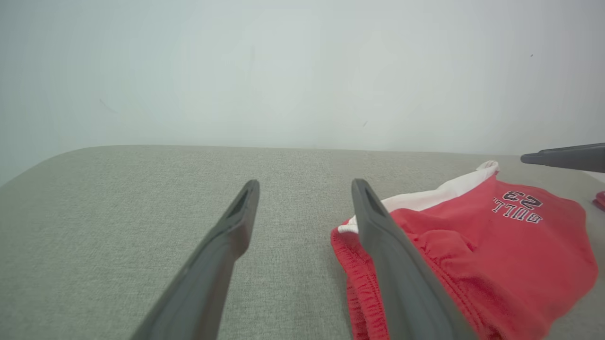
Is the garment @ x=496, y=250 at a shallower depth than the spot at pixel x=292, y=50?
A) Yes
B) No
A)
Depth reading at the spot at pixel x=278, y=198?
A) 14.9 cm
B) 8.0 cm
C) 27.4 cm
C)
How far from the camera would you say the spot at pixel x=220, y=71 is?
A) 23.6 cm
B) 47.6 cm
B)
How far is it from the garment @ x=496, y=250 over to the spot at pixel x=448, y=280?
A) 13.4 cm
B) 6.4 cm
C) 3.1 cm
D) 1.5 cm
A)
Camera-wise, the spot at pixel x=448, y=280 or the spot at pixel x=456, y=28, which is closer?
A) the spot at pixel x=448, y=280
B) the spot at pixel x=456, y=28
A)
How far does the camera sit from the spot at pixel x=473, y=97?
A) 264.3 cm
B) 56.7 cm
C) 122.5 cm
B)
